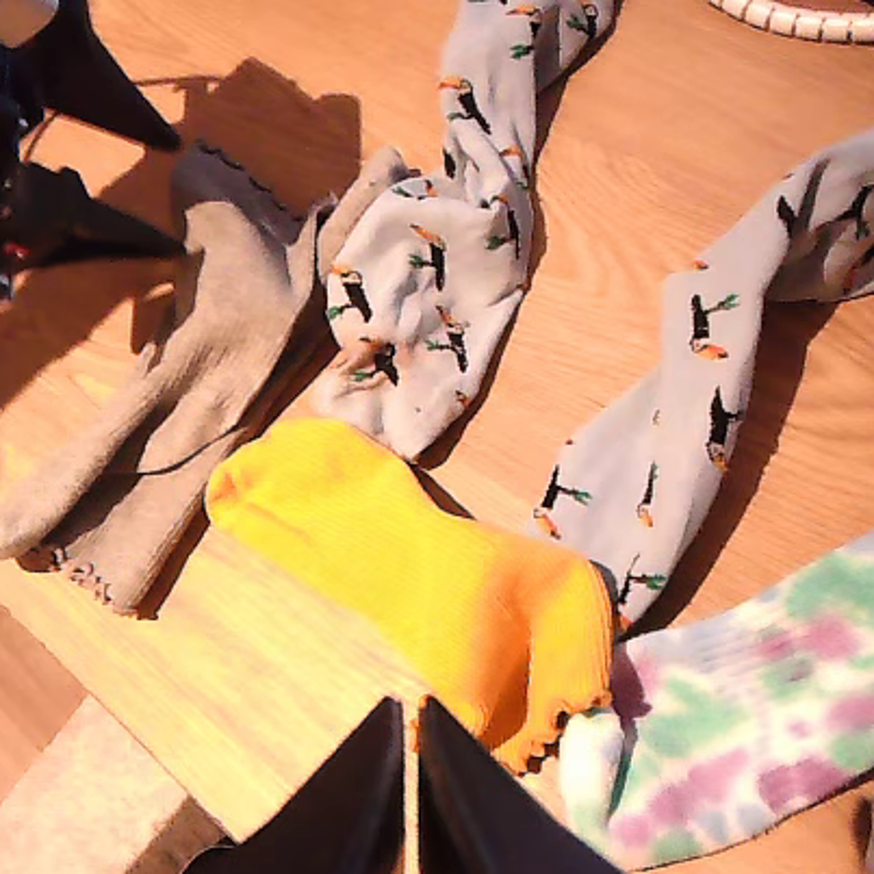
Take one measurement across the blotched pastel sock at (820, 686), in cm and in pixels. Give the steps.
Physical size ≈ 6.8 cm
Opposite edges: (783, 581), (853, 780)
Size in the image = √((853 - 783)² + (780 - 581)²) = 211 px
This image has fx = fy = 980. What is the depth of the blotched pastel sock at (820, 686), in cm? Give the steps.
Depth = focal length · physical size / size in the image = 980 · 6.8 / 211 = 31.6 cm
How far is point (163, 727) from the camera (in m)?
0.41
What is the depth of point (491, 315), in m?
0.42
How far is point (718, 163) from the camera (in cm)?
42.4
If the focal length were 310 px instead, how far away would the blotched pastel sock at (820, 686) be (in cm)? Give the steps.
Depth = focal length · physical size / size in the image = 310 · 6.8 / 211 = 10.0 cm
